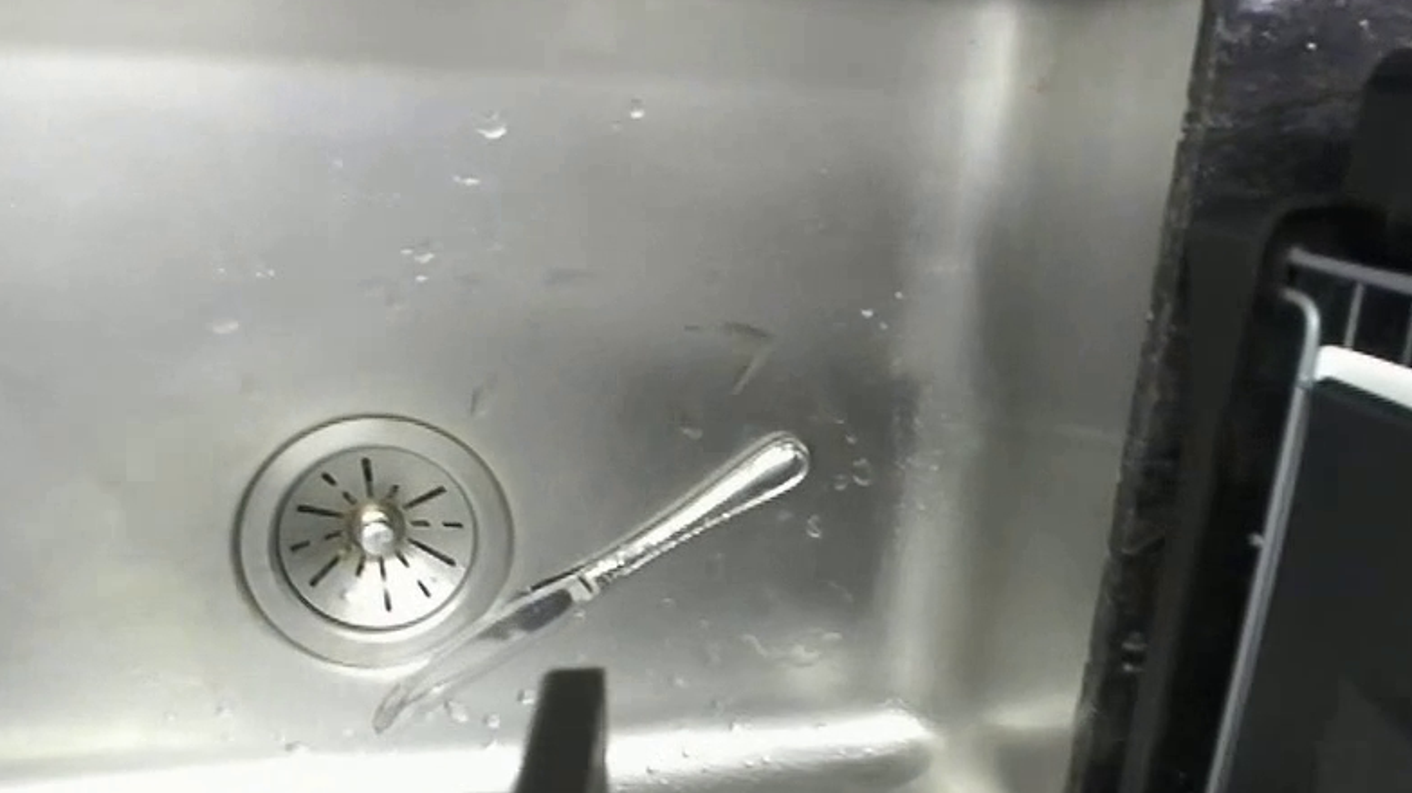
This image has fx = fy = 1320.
Tell me how wide the drain at (375, 510) is.
(1) 112 millimeters
(2) 23 millimeters
(3) 51 millimeters
(1)

How far off is the drain at (375, 510) from whoever took this picture?
(1) 118 millimeters
(2) 557 millimeters
(3) 257 millimeters
(4) 55 millimeters
(2)

